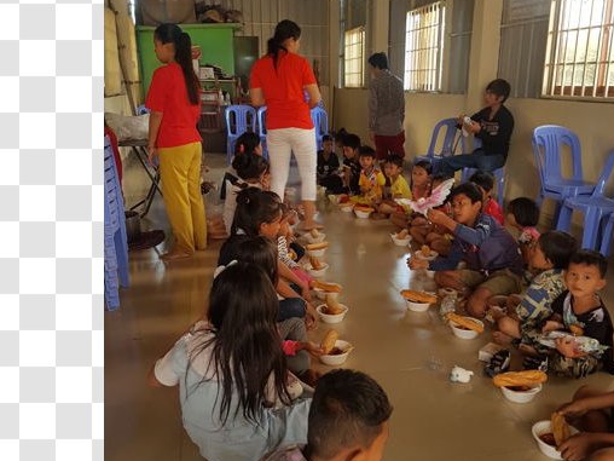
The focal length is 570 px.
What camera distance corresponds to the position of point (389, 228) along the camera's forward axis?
16.6 feet

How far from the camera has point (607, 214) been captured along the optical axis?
3.71 m

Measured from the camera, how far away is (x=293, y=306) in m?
2.67

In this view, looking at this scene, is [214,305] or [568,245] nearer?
[214,305]

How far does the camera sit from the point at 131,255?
171 inches

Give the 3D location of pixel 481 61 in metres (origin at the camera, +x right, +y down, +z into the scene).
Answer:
(1.90, -1.85, 6.08)

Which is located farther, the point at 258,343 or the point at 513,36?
the point at 513,36

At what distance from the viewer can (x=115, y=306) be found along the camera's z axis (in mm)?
3329

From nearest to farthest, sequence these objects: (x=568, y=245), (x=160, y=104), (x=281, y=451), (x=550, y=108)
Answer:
(x=281, y=451) → (x=568, y=245) → (x=160, y=104) → (x=550, y=108)

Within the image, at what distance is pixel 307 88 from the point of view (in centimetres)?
442

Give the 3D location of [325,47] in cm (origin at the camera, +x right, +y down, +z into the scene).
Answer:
(49, -454, 1438)

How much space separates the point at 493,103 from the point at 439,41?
2684 millimetres

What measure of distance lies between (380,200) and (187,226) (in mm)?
2042

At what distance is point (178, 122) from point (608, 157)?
316 centimetres

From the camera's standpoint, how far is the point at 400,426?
208cm

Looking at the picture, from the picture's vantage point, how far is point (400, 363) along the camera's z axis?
2571 millimetres

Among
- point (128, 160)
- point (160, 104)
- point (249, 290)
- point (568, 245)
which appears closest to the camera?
point (249, 290)

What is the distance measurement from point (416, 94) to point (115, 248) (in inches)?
231

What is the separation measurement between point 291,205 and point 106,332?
2898 mm

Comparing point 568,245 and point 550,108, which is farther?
point 550,108

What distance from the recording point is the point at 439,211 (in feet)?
11.0

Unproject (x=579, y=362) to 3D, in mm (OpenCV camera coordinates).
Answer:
(1178, 570, 2314)

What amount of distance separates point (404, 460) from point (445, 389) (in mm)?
524
